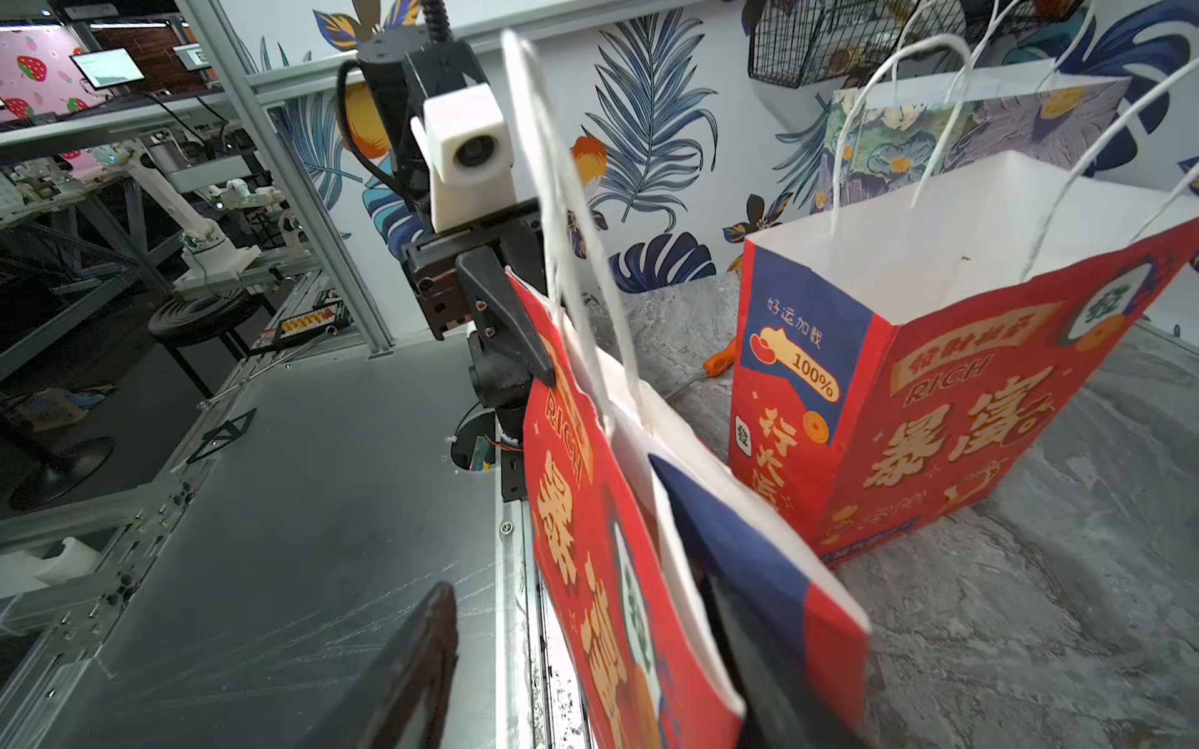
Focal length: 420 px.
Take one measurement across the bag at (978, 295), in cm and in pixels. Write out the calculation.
Actual size ≈ 20.8 cm
Edge pixels: (927, 179), (1039, 433)
Size in pixels = √((1039 - 927)² + (433 - 179)²) = 278 px
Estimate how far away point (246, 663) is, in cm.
39.4
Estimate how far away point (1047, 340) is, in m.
0.254
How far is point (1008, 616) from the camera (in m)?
0.329
